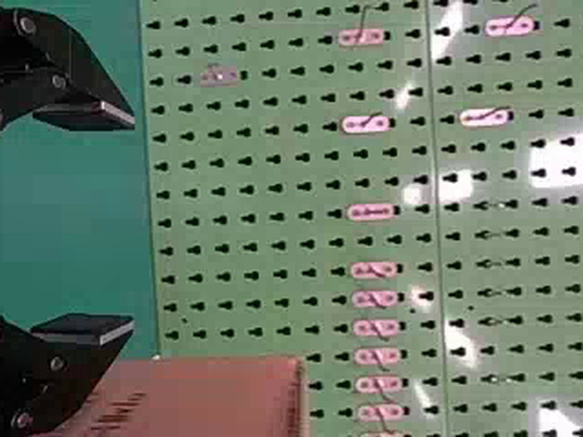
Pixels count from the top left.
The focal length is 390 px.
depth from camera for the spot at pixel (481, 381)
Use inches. 27.4 inches.
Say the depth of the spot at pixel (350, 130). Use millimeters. 702 millimeters.
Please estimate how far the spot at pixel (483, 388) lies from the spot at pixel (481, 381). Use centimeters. 1.4 centimeters.
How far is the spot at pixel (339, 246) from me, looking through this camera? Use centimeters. 71.0 centimeters.
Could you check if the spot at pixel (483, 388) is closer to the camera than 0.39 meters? Nope.
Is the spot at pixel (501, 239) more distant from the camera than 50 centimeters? Yep.
